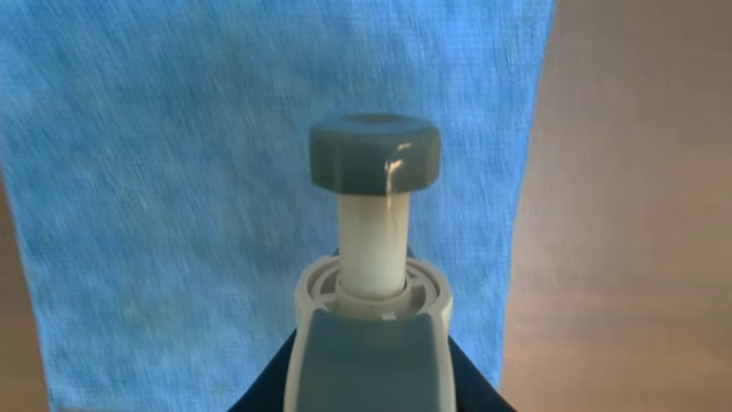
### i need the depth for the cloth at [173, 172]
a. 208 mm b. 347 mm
a

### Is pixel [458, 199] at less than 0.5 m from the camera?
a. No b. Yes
b

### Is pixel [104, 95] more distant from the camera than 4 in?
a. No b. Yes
b

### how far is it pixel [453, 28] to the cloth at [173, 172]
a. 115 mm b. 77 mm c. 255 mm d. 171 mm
d

